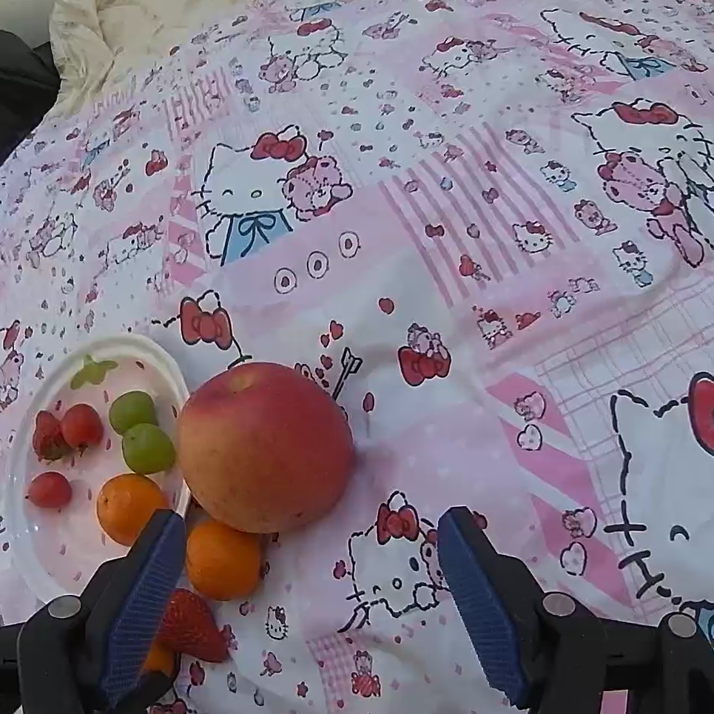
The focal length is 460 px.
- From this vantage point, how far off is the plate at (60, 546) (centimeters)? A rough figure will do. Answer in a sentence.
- The estimated depth of the plate at (60, 546) from the camera is 29 centimeters.
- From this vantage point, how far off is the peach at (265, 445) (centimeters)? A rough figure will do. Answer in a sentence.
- The estimated depth of the peach at (265, 445) from the camera is 18 centimeters.
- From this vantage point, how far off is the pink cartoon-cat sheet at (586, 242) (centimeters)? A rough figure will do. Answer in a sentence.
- The estimated depth of the pink cartoon-cat sheet at (586, 242) from the camera is 19 centimeters.
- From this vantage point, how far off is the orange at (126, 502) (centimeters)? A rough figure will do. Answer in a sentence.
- The estimated depth of the orange at (126, 502) from the camera is 24 centimeters.
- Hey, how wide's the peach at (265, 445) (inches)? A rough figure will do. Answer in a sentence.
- The peach at (265, 445) is approximately 3 inches in width.
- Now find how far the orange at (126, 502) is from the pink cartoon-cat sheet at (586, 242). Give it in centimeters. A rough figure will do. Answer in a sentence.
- The distance separating the pink cartoon-cat sheet at (586, 242) and the orange at (126, 502) is roughly 28 centimeters.
